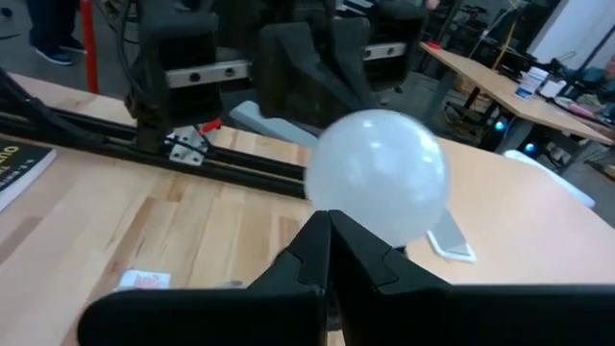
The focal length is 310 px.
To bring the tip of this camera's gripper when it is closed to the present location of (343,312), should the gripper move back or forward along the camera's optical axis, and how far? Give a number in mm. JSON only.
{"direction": "back", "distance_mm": 26}

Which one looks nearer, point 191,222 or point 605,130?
point 191,222

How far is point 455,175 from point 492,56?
10.849 feet

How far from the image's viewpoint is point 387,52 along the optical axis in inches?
9.29

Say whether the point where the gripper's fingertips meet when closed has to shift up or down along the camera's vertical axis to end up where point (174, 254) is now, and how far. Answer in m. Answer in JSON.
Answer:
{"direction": "down", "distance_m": 0.086}

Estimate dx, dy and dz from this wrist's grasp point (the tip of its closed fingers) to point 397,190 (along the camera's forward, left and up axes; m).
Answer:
(0.023, -0.028, 0.010)

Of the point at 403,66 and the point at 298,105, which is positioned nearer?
the point at 298,105

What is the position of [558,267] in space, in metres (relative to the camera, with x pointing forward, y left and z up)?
(0.613, -0.502, -0.195)

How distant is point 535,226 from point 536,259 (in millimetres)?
145

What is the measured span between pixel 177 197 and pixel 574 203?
43.05 inches

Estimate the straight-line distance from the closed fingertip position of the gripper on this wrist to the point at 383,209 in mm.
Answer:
33

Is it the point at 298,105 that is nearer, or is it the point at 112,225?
the point at 298,105

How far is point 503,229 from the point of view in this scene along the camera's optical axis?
0.667 m

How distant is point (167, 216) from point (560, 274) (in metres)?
0.717

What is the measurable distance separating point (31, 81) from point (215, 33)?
0.633 meters

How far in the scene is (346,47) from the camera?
191 mm

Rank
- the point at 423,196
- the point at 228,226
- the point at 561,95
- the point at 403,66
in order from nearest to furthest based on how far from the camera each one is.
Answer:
the point at 423,196 < the point at 403,66 < the point at 228,226 < the point at 561,95

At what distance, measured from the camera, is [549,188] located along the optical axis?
3.124 feet

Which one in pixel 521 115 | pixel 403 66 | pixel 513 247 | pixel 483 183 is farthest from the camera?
pixel 521 115

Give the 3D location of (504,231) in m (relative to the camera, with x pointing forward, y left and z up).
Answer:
(0.665, -0.428, -0.132)

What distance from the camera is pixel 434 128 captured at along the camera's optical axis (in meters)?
3.336

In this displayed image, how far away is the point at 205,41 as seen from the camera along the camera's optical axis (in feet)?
0.556

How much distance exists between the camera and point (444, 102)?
12.054ft

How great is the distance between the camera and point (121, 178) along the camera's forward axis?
1.507ft

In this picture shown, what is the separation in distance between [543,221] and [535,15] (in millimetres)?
3995

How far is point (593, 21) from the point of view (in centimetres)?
348.1

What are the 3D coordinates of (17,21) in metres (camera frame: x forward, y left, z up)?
(2.541, 2.362, 1.211)
